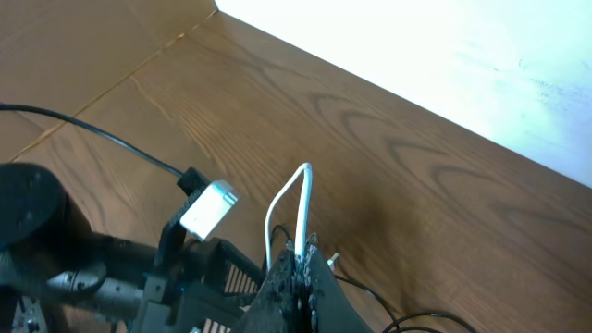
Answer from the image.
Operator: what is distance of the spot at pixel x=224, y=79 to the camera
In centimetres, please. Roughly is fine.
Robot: Close to 77cm.
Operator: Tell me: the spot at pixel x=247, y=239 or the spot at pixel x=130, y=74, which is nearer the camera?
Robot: The nearer one is the spot at pixel x=247, y=239.
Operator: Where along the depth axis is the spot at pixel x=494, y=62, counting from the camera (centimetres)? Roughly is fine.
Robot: Approximately 41cm.
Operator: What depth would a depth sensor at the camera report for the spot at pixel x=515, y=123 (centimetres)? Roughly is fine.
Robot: Estimated at 46cm.
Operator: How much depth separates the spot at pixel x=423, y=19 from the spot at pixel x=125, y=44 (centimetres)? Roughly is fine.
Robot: Roughly 37cm.
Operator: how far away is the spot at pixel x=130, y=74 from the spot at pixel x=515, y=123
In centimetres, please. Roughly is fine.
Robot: I get 94cm.
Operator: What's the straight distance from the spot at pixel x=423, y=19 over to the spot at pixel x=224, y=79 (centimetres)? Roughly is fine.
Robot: Looks like 49cm.
